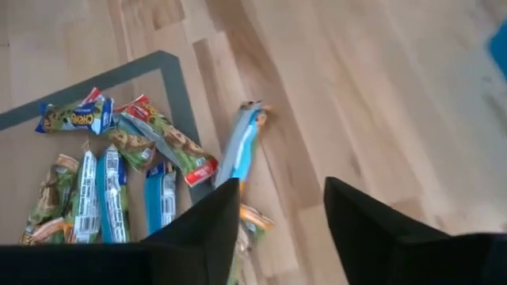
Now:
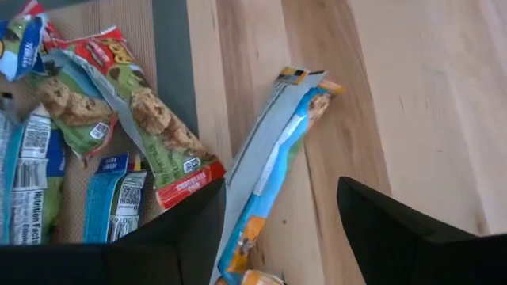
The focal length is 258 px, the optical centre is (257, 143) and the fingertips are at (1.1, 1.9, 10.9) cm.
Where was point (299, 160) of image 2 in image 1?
[258, 150]
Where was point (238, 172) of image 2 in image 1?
[225, 160]
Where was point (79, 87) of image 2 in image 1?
[130, 131]
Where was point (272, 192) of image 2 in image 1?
[244, 167]
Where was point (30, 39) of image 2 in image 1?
[106, 110]
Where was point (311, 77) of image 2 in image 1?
[257, 104]
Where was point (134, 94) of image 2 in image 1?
[164, 129]
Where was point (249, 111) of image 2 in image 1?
[227, 128]
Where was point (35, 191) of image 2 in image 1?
[115, 192]
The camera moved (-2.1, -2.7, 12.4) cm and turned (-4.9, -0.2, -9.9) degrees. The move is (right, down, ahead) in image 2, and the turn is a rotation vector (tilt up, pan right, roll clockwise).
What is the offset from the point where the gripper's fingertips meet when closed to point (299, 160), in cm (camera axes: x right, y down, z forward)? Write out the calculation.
Match in image 1: (258, 150)
Lens distortion: small
With the camera's turn undone = (258, 150) rotated by (4.9, 0.2, 9.9) degrees = (260, 128)
Disparity in x = 260 - 299 = -39 px
Pixels from centre = 260 - 257 = 3 px
Depth = (focal length * move right - pixels from centre * move ahead) / disparity = (258 * (-2.1) - 3 * 12.4) / (-39) = (-541.8 - 37.2) / (-39) = -579 / (-39) = 14.8 cm
Right of the camera = (x - centre x) * depth / focal length = (299 - 257) * 14.8 / 258 = 2.4 cm
Down from the camera = (y - centre y) * depth / focal length = (160 - 143) * 14.8 / 258 = 1.0 cm
Offset = (right, down, depth) - fingertips = (2.4, 1.0, 14.8) - (1.1, 1.9, 10.9) = (1.3, -0.9, 3.9) cm
Between the fingers? no
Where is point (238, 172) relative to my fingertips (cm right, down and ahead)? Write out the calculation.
Match in image 1: (225, 160)
Lens distortion: small
With the camera's turn undone = (225, 160) rotated by (4.9, 0.2, 9.9) degrees = (225, 132)
Disparity in y = 132 - 172 = -40 px
Pixels from centre = 132 - 143 = -11 px
Depth = (focal length * move down - pixels from centre * move ahead) / disparity = (258 * (-2.7) - (-11) * 12.4) / (-40) = (-696.6 - (-136.4)) / (-40) = -560.2 / (-40) = 14.0 cm
Right of the camera = (x - centre x) * depth / focal length = (238 - 257) * 14.0 / 258 = -1.0 cm
Down from the camera = (y - centre y) * depth / focal length = (172 - 143) * 14.0 / 258 = 1.6 cm
Offset = (right, down, depth) - fingertips = (-1.0, 1.6, 14.0) - (1.1, 1.9, 10.9) = (-2.1, -0.3, 3.1) cm
Between the fingers? no
